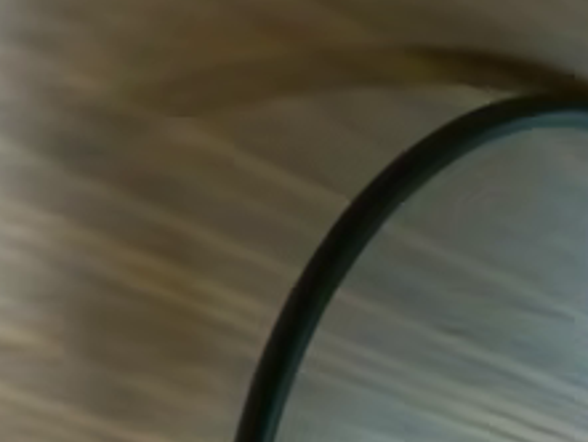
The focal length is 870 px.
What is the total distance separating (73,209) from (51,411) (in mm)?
28

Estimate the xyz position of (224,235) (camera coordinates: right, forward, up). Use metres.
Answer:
(-0.008, 0.095, -0.002)

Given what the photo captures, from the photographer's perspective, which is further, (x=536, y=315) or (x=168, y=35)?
(x=536, y=315)

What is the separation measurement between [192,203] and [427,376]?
0.039 m

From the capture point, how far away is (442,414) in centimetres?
11.2

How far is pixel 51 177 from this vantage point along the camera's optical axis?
0.089 m

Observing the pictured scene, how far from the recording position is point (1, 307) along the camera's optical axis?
0.095 meters

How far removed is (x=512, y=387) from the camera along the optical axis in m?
0.112

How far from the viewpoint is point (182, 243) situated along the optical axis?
3.73 inches

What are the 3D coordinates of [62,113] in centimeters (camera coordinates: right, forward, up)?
(-2.3, 8.6, 1.1)

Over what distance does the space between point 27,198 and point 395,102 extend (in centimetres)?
4.0

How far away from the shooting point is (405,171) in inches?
3.72

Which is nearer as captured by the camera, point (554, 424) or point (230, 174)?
point (230, 174)

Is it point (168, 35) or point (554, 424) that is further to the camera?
point (554, 424)

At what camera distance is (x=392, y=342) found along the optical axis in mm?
106

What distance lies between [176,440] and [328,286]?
0.029 m

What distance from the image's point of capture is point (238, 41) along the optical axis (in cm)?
8.5

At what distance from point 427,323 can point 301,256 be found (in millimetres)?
19

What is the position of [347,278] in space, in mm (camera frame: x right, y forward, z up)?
(6, 100, -7)

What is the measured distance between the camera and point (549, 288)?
10.6 centimetres
